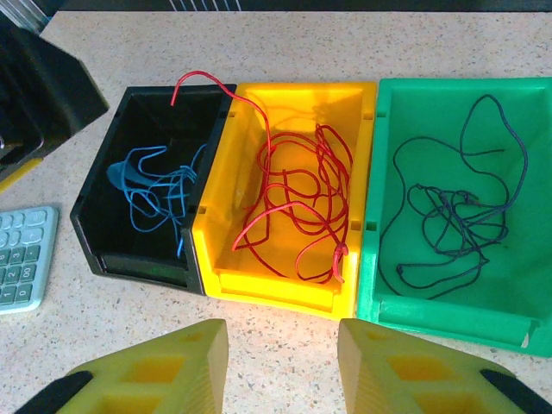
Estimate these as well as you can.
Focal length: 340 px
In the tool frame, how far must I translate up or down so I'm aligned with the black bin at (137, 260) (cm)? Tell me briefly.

You'd move 9.5 cm down.

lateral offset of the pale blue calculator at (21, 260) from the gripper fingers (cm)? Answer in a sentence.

The sideways correction needed to align the end effector with the pale blue calculator at (21, 260) is 27.7 cm to the left.

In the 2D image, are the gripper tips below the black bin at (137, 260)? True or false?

True.

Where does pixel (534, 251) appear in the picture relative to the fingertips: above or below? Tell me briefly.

Pixel (534, 251) appears above the fingertips in the picture.

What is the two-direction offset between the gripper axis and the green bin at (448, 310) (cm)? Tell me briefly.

Shift 11.2 cm to the right and 8.6 cm down.

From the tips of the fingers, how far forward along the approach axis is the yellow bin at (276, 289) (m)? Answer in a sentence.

The forward offset of the yellow bin at (276, 289) from the gripper's fingertips along the gripper's axis is 0.134 m.

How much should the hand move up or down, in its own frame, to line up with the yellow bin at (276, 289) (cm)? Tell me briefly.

It's 9.4 cm down.

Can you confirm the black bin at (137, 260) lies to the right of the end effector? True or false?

False

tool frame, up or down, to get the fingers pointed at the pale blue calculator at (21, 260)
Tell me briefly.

Shift down.

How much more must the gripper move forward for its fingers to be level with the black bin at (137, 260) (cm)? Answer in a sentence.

Projected onto the approach axis, the distance from the fingertips to the black bin at (137, 260) comes to 17.4 cm.

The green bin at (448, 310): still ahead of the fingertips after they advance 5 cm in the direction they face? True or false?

True

